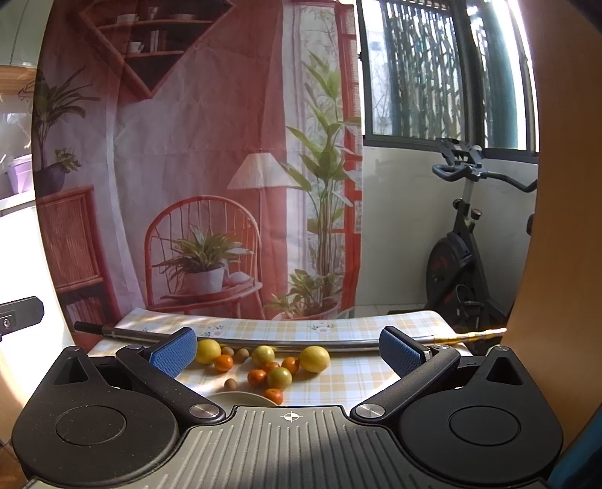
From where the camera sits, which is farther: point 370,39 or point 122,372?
point 370,39

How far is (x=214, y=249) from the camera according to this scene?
91.3 centimetres

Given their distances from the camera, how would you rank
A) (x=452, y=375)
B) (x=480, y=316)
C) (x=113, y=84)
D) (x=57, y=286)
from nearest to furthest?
(x=452, y=375)
(x=113, y=84)
(x=57, y=286)
(x=480, y=316)

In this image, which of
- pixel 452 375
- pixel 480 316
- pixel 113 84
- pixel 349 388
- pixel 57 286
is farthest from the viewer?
pixel 480 316

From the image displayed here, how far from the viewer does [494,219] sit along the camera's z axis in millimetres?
1141

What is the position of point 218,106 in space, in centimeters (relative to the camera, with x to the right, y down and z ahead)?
(-22.1, -49.3, 77.1)

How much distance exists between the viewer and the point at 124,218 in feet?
2.41

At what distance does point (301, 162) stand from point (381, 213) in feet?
2.41

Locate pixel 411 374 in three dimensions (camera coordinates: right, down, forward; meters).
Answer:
(0.037, 0.033, 0.073)

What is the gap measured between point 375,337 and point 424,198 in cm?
115.9

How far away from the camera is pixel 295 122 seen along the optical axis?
92.1 centimetres

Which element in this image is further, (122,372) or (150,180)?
(150,180)

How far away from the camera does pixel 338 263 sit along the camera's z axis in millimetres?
1206

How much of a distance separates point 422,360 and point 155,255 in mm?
872

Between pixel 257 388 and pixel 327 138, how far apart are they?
2.979 ft

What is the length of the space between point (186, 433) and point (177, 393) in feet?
0.05

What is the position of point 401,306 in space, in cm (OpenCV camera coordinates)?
(71.9, 27.8, 167.3)

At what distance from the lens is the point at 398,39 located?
50.13 inches

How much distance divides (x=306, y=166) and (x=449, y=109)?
120.5cm

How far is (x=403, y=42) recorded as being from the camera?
127.4 centimetres

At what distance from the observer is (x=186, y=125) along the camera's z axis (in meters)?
0.74

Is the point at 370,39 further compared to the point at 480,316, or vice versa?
the point at 370,39

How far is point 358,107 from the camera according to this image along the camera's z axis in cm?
103.4
